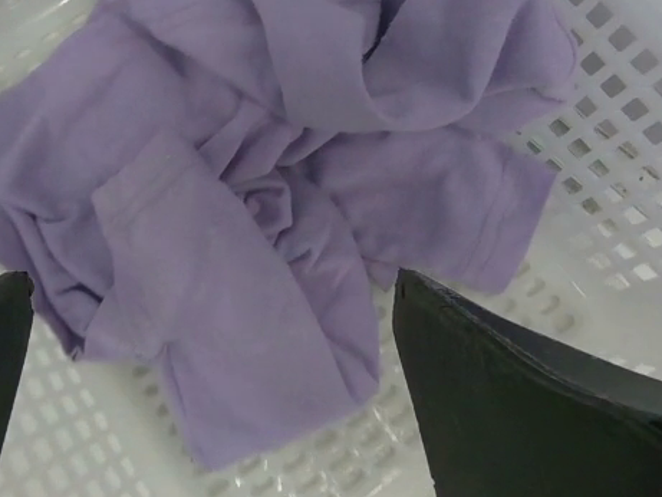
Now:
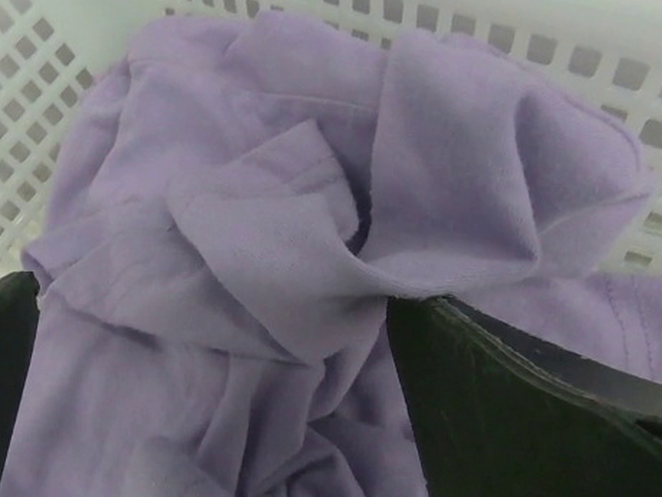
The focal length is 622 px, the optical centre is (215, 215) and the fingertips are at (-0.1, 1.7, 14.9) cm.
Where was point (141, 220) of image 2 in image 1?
out of view
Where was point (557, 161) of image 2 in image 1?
[526, 48]
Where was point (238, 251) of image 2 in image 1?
[287, 26]
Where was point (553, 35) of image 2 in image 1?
out of view
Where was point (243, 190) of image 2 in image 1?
out of view
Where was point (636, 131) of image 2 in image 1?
[582, 57]
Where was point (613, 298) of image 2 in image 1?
[507, 164]
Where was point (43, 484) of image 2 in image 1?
[66, 138]
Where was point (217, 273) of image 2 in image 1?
[269, 40]
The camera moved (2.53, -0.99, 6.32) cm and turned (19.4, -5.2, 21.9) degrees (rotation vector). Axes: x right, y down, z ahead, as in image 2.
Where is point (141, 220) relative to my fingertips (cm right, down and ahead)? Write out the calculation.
Match in image 1: out of view, so can't triangulate
Estimated depth: about 18.9 cm
Right of the camera = (x - centre x) * depth / focal length = (141 - 215) * 18.9 / 622 = -2.2 cm
Down from the camera = (y - centre y) * depth / focal length = (220 - 215) * 18.9 / 622 = 0.2 cm
From the fingertips = (right, down, depth) - fingertips = (-2.2, 0.2, 18.9) - (-0.1, 1.7, 14.9) = (-2.1, -1.5, 4.0) cm
Would the fingertips close on that exact spot? no
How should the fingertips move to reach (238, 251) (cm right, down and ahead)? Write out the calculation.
Match in image 1: (287, 26)
Lens distortion: small
With the camera's turn undone = (287, 26) rotated by (-19.4, 5.2, -21.9) degrees = (305, 214)
Disparity in x = 305 - 238 = 67 px
Pixels from centre = 305 - 215 = 90 px
Depth = (focal length * move right - pixels from centre * move ahead) / disparity = (622 * 2.53 - 90 * 6.32) / 67 = (1573.66 - 568.8) / 67 = 1004.86 / 67 = 15.0 cm
Right of the camera = (x - centre x) * depth / focal length = (238 - 215) * 15.0 / 622 = 0.6 cm
Down from the camera = (y - centre y) * depth / focal length = (251 - 215) * 15.0 / 622 = 0.9 cm
From the fingertips = (right, down, depth) - fingertips = (0.6, 0.9, 15.0) - (-0.1, 1.7, 14.9) = (0.7, -0.8, 0.1) cm
Would the fingertips close on that exact spot? maybe
